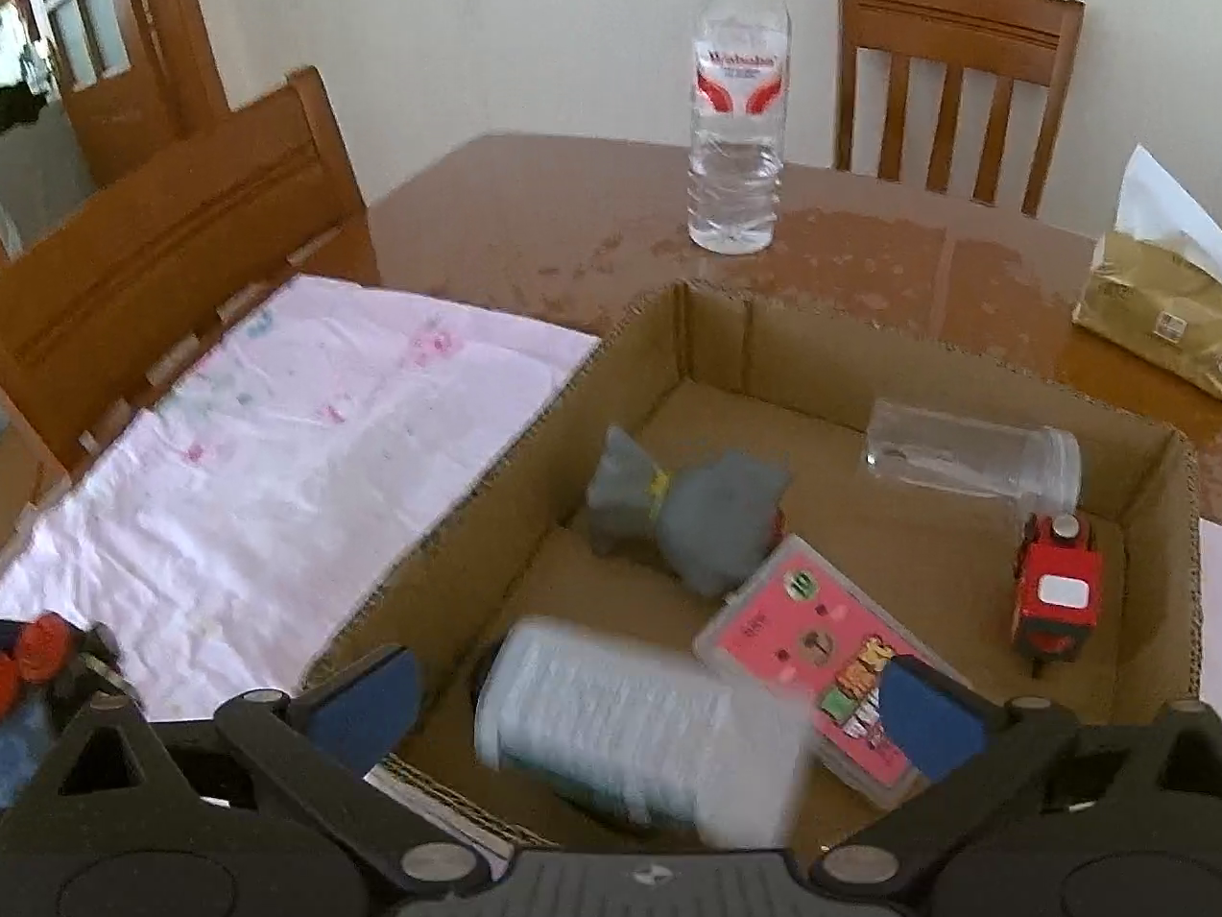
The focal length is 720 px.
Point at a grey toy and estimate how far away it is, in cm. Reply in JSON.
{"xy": [710, 518], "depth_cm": 25.8}
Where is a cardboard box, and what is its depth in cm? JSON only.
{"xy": [700, 370], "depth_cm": 35.7}
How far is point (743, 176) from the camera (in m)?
0.429
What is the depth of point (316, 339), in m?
0.427
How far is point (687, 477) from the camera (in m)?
0.266
